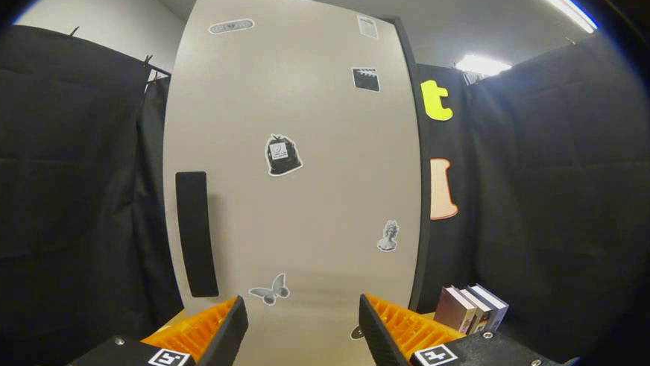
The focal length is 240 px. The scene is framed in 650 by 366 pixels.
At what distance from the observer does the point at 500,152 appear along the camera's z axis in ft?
3.119

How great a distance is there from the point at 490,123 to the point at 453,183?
42.6cm

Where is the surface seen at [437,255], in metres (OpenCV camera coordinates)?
(0.551, 0.390, 1.049)

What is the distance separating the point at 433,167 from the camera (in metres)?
1.123

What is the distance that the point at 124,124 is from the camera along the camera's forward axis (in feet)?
2.784

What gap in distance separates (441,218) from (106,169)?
5.099 ft

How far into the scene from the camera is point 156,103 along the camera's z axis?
986mm

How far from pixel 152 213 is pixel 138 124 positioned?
54.4cm

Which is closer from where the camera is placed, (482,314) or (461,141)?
(482,314)

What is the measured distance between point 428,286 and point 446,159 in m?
0.724

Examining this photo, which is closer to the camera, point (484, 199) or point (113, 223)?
point (113, 223)

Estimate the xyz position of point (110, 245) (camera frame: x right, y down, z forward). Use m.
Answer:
(-0.862, 0.277, 0.670)

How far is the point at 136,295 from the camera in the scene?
0.695 m

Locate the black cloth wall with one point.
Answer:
(47, 179)

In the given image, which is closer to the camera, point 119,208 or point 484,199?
point 119,208

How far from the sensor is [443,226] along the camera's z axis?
106.9 cm

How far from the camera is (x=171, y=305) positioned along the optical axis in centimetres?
77.7

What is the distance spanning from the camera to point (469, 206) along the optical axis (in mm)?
1074
